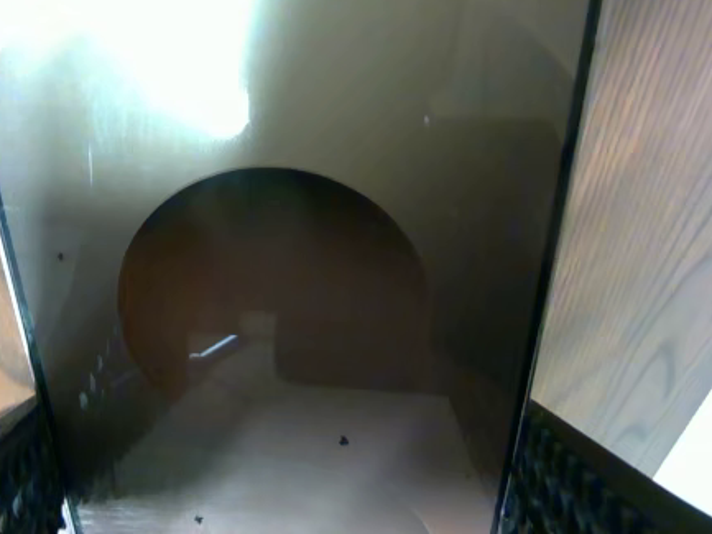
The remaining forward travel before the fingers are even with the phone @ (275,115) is 0.006 metres.
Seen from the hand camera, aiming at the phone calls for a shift up.
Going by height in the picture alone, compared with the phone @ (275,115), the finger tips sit lower.
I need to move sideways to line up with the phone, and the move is 0.002 metres to the left.
